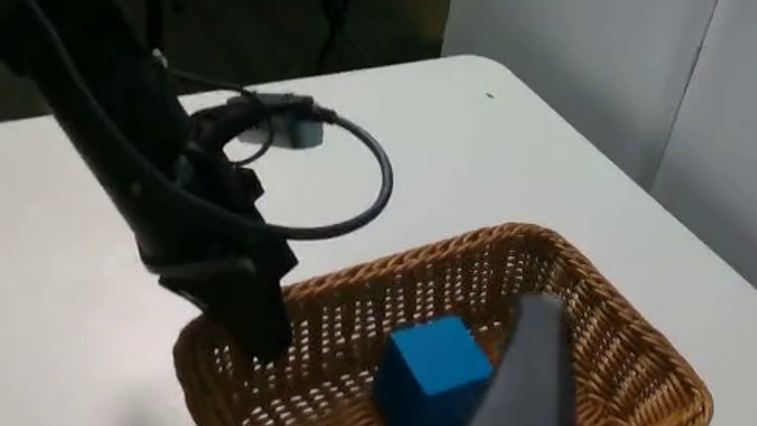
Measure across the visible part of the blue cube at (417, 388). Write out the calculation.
True span ≈ 7.8 cm
Endpoints: (378, 408), (486, 354)
Span in pixels = √((486 - 378)² + (408 - 354)²) = 121 px
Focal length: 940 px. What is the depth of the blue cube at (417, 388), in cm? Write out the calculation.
Depth = focal length × true span / span in pixels = 940 × 7.8 / 121 = 60.6 cm
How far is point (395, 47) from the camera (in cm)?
255.3
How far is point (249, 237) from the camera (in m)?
0.492
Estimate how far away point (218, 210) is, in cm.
48.9
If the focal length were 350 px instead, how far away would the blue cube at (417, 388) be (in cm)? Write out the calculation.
Depth = focal length × true span / span in pixels = 350 × 7.8 / 121 = 22.6 cm
